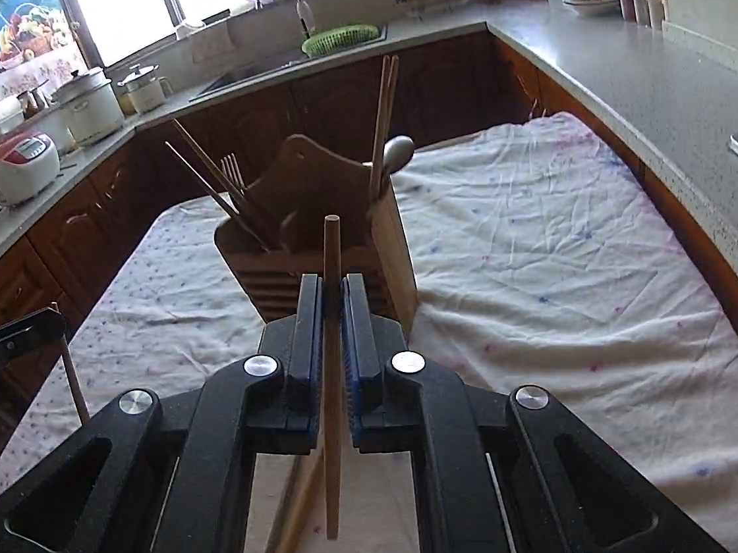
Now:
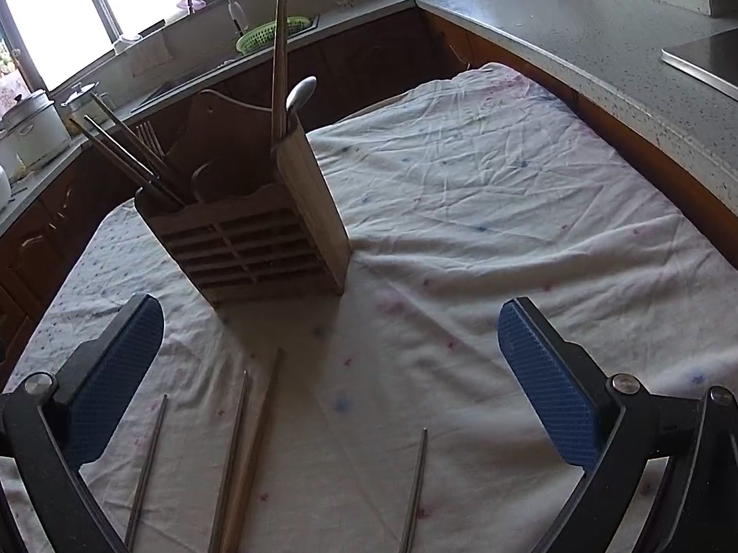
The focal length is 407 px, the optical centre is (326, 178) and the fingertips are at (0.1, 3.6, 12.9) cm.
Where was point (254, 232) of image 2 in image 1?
[334, 284]
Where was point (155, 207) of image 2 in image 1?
[236, 245]
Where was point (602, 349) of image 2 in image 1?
[631, 433]
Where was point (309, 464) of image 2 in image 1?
[361, 504]
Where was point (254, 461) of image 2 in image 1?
[310, 496]
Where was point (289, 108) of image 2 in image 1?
[384, 169]
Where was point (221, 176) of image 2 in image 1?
[309, 227]
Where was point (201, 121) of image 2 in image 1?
[290, 165]
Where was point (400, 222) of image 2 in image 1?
[468, 280]
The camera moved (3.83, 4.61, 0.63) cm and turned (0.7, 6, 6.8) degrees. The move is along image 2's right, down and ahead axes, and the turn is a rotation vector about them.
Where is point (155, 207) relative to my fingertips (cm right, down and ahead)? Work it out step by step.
Match in image 1: (236, 245)
Lens distortion: small
With the camera's turn undone = (236, 245) rotated by (-0.7, -6, -6.8) degrees = (199, 265)
Parallax in y = 265 − 207 = 58 px
Pixels from centre = 265 − 178 = 87 px
Depth = (focal length × move down − pixels from centre × move ahead) / parallax = (407 × 4.61 − 87 × 0.63) / 58 = (1876.27 − 54.81) / 58 = 1821.46 / 58 = 31.4 cm
Right of the camera ≈ -14.1 cm
Down from the camera ≈ 2.4 cm
From the fingertips = (right, down, depth) − fingertips = (-14.1, 2.4, 31.4) − (0.1, 3.6, 12.9) = (-14.2, -1.2, 18.5) cm
Would closing now pinch that exact spot? no
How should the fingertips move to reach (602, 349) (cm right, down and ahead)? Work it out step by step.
Match in image 1: (631, 433)
Lens distortion: too large to triangulate
Depth by eye ≈ 18.2 cm
Right of the camera ≈ 16.2 cm
Down from the camera ≈ 10.0 cm
From the fingertips = (right, down, depth) − fingertips = (16.2, 10.0, 18.2) − (0.1, 3.6, 12.9) = (16.1, 6.4, 5.3) cm
Would closing now pinch that exact spot? no
